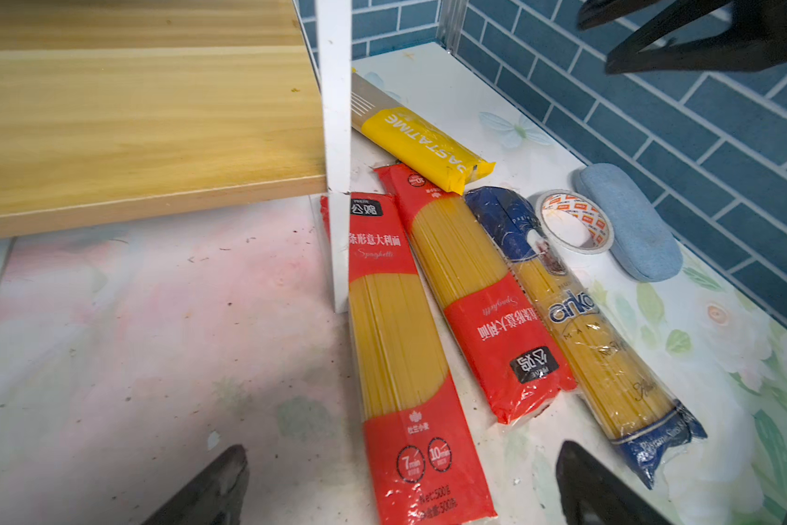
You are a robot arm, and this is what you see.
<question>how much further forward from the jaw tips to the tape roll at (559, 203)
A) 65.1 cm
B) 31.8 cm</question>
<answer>B</answer>
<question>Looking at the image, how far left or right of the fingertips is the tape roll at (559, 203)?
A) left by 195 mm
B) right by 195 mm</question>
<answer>B</answer>
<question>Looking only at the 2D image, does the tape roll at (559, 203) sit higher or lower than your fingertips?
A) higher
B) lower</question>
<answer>A</answer>
